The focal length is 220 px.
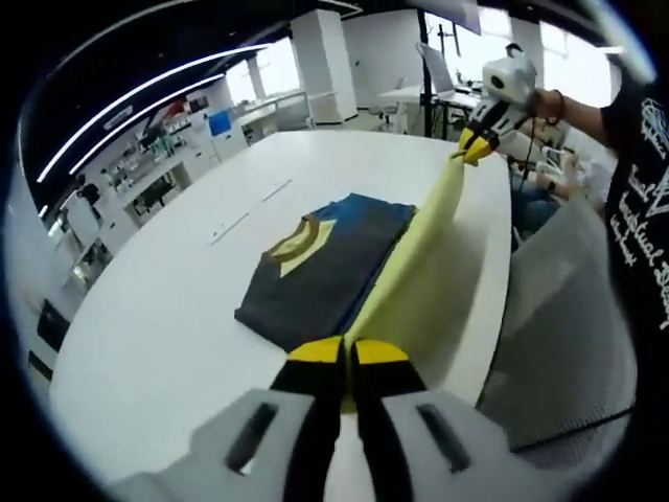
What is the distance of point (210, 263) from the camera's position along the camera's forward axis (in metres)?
0.417

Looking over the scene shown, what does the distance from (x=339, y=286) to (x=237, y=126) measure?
8.714 feet

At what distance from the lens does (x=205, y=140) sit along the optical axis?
1893 mm

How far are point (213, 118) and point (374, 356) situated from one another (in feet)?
9.335

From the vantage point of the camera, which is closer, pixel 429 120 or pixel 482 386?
pixel 482 386

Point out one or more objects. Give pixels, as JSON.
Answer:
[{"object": "table", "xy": [157, 314]}]

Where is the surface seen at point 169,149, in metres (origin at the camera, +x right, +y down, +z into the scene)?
(-4.276, -2.382, 3.741)

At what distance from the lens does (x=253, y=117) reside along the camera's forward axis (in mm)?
2439

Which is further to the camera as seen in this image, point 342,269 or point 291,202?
point 291,202

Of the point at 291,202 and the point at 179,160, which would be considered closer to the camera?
the point at 291,202

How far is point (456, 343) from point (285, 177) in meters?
0.613

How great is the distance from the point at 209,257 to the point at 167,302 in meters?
0.147

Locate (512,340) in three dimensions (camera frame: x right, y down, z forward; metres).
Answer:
(0.212, 0.118, 0.200)

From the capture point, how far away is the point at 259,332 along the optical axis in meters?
0.284

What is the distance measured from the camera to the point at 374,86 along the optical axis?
4078mm

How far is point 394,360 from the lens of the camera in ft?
0.298

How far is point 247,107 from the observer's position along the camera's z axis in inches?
170.37

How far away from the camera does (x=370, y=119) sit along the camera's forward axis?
148.83 inches
